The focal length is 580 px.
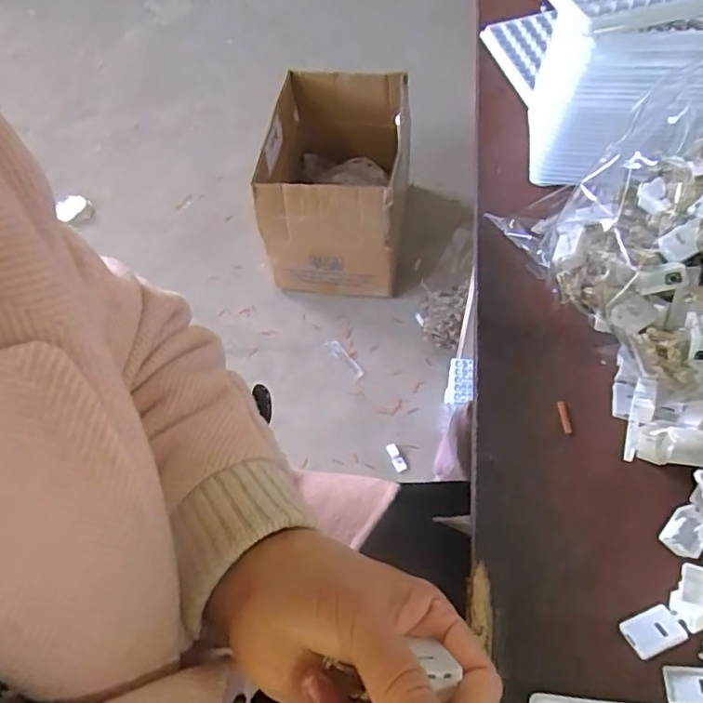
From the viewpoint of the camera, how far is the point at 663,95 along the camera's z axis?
391 mm

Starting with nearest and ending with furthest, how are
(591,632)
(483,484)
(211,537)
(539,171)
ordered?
1. (211,537)
2. (591,632)
3. (483,484)
4. (539,171)

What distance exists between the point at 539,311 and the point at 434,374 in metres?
0.790

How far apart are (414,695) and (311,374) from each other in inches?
40.83

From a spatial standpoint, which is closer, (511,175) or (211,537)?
(211,537)

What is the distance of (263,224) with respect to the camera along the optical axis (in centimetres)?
116.1

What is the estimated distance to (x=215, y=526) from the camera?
268mm

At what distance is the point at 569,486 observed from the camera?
0.358 metres

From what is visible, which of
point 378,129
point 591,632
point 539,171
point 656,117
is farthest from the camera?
point 378,129

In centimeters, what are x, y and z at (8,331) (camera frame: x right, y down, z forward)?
(-12.5, -0.7, 21.2)

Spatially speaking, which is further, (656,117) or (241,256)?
(241,256)

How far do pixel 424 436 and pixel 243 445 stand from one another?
86.0 centimetres

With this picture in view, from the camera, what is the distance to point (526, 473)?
364 millimetres

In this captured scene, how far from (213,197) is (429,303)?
2.297 feet

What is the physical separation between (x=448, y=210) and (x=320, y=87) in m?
0.467

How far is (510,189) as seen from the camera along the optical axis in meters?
0.481

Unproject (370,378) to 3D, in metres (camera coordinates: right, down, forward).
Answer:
(0.040, 0.056, 1.222)

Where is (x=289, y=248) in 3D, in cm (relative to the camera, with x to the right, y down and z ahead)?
(-12.7, -21.0, 119.1)

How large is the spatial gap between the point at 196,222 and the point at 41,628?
4.743ft

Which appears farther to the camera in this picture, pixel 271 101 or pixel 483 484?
pixel 271 101

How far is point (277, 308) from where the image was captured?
1.307m

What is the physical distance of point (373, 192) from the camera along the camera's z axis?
41.92 inches

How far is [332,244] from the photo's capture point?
1.155m
